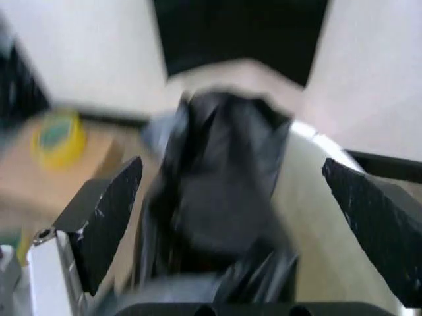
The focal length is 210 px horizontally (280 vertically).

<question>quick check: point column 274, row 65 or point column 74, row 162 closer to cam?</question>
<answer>point column 274, row 65</answer>
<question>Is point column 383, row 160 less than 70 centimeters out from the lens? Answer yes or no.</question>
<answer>yes</answer>
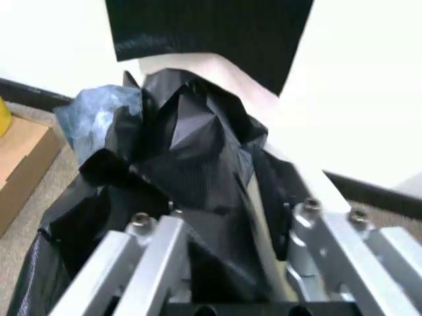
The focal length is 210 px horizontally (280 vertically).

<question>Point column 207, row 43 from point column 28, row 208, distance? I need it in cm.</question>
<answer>43.5 centimeters</answer>
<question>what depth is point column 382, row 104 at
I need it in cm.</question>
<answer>36.9 centimeters</answer>
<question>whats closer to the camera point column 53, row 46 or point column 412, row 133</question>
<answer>point column 412, row 133</answer>
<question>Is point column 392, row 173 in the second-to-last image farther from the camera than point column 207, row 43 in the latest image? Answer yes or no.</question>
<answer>yes</answer>
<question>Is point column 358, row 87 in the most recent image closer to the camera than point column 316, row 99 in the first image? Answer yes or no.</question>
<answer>yes</answer>
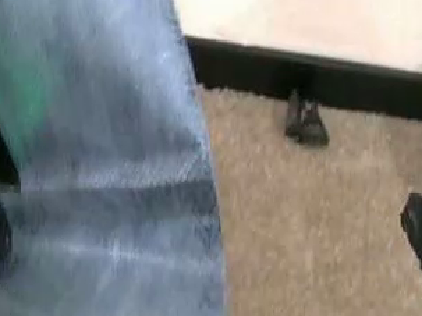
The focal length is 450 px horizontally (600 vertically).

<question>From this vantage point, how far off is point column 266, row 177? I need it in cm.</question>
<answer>51.1 centimeters</answer>
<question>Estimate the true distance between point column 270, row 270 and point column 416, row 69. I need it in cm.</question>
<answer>27.3 centimeters</answer>
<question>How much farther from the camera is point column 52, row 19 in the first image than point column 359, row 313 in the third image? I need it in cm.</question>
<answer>9.0 centimeters</answer>
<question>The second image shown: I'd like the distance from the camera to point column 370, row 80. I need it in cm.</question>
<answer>35.2 centimeters</answer>
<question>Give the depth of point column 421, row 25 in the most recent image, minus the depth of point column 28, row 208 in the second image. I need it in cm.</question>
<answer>10.3 centimeters</answer>
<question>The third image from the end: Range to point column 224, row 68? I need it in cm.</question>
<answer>48.3 centimeters</answer>
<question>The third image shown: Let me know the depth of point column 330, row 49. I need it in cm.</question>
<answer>54.9 centimeters</answer>
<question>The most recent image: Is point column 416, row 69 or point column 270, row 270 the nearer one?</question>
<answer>point column 270, row 270</answer>
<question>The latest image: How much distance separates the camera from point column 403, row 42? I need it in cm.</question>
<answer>54.7 centimeters</answer>
